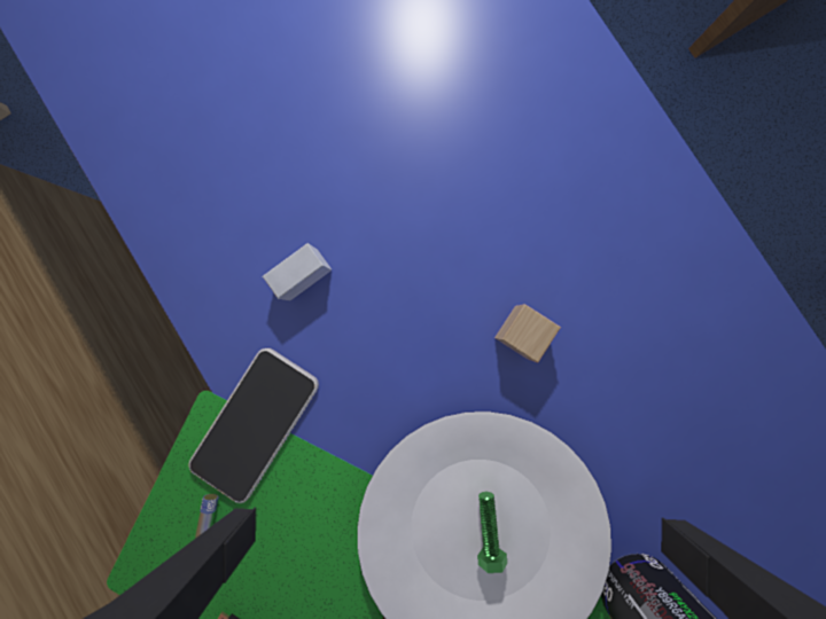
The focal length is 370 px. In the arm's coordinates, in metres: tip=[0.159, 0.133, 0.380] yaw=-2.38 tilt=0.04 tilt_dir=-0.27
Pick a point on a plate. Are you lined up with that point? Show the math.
Plate: at (444, 524)
Going straight down, the gripper lands at: (434, 372)
Error right in the image ≈ 0.012 m
Error up in the image ≈ -0.152 m
Image right, in the arm's axes = (cos(yaw), sin(yaw)) = (cos(-2.38), sin(-2.38)) = (-0.724, -0.690)
Image up, in the arm's axes = (-sin(yaw), cos(yaw)) = (0.690, -0.724)
Move = error right × image right + error up × image up = 0.012 × (-0.724, -0.690) + (-0.152) × (0.690, -0.724) = (-0.114, 0.102) m
Target = tip + move = (0.159, 0.133) + (-0.114, 0.102) = (0.045, 0.235) m
Distance to move = √((-0.114)² + 0.102²) = 0.153 m
Lined up (within 0.02 m)? 0.153 ≥ 0.02, so no
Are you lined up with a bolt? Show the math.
Bolt: at (490, 537)
Going straight down, the gripper lands at: (434, 372)
Error right in the image ≈ 0.055 m
Error up in the image ≈ -0.152 m
Image right, in the arm's axes = (cos(yaw), sin(yaw)) = (cos(-2.38), sin(-2.38)) = (-0.724, -0.690)
Image up, in the arm's axes = (-sin(yaw), cos(yaw)) = (0.690, -0.724)
Move = error right × image right + error up × image up = 0.055 × (-0.724, -0.690) + (-0.152) × (0.690, -0.724) = (-0.145, 0.072) m
Target = tip + move = (0.159, 0.133) + (-0.145, 0.072) = (0.014, 0.205) m
Distance to move = √((-0.145)² + 0.072²) = 0.162 m
Lined up (within 0.02 m)? 0.162 ≥ 0.02, so no
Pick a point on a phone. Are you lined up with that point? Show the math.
Phone: at (254, 425)
Going straight down, the gripper lands at: (434, 372)
Error right in the image ≈ -0.184 m
Error up in the image ≈ -0.057 m
Image right, in the arm's axes = (cos(yaw), sin(yaw)) = (cos(-2.38), sin(-2.38)) = (-0.724, -0.690)
Image up, in the arm's axes = (-sin(yaw), cos(yaw)) = (0.690, -0.724)
Move = error right × image right + error up × image up = -0.184 × (-0.724, -0.690) + (-0.057) × (0.690, -0.724) = (0.094, 0.168) m
Target = tip + move = (0.159, 0.133) + (0.094, 0.168) = (0.253, 0.301) m
Distance to move = √(0.094² + 0.168²) = 0.193 m
Lined up (within 0.02 m)? 0.193 ≥ 0.02, so no
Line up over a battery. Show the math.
Battery: at (207, 512)
Going straight down, the gripper lands at: (434, 372)
Error right in the image ≈ -0.228 m
Error up in the image ≈ -0.143 m
Image right, in the arm's axes = (cos(yaw), sin(yaw)) = (cos(-2.38), sin(-2.38)) = (-0.724, -0.690)
Image up, in the arm's axes = (-sin(yaw), cos(yaw)) = (0.690, -0.724)
Move = error right × image right + error up × image up = -0.228 × (-0.724, -0.690) + (-0.143) × (0.690, -0.724) = (0.066, 0.261) m
Target = tip + move = (0.159, 0.133) + (0.066, 0.261) = (0.225, 0.394) m
Distance to move = √(0.066² + 0.261²) = 0.269 m
Lined up before the move (within 0.02 m)? 0.269 ≥ 0.02, so no
